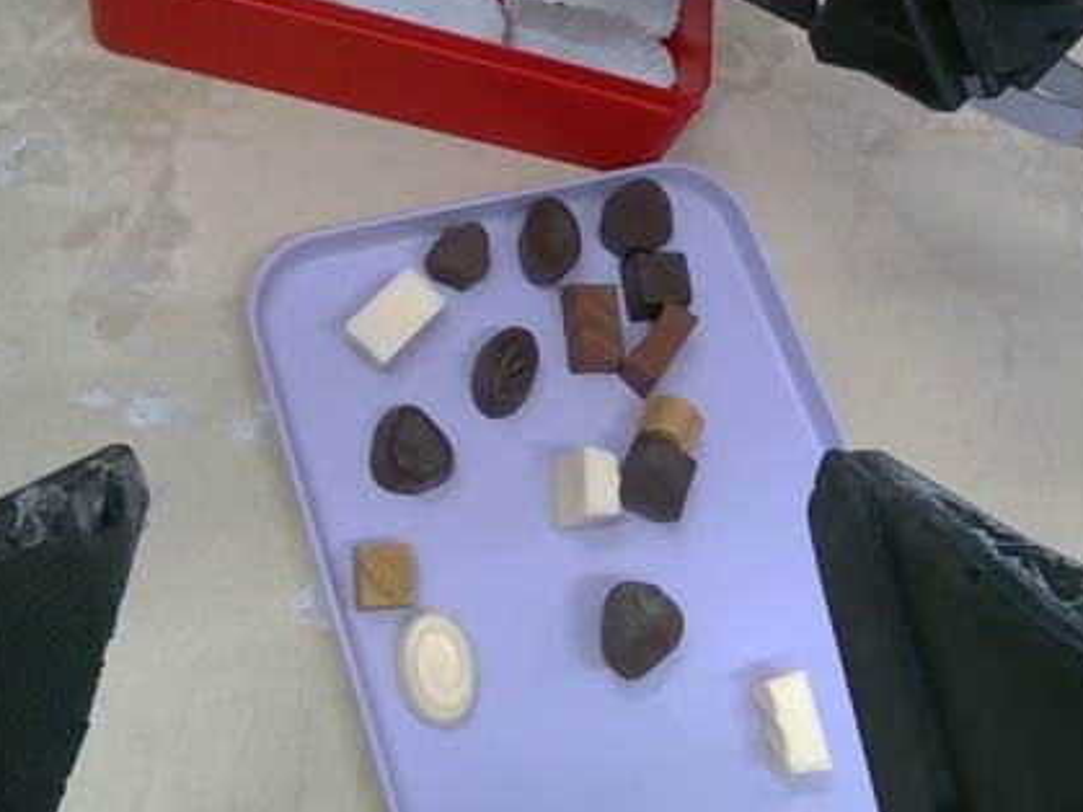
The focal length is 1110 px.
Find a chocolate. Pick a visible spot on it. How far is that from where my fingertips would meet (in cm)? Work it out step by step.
Where the fingertips would meet: pixel (501, 473), depth ≈ 14.8 cm
Chocolate: pixel (507, 358), depth ≈ 43.0 cm
Forward = object depth - fingertip depth = 43.0 - 14.8 = 28.2 cm
Right of the fingertips ≈ -1.2 cm
Down from the fingertips ≈ 0.3 cm
Straight-line distance = √(forward² + right² + down²) = √(28.2² + (-1.2)² + 0.3²) = 28.2 cm
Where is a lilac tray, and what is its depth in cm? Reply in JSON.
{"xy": [600, 784], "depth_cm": 38.9}
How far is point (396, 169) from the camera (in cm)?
46.5
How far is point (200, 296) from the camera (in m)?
0.42
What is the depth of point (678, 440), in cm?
42.9
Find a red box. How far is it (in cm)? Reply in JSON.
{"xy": [189, 16], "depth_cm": 42.3}
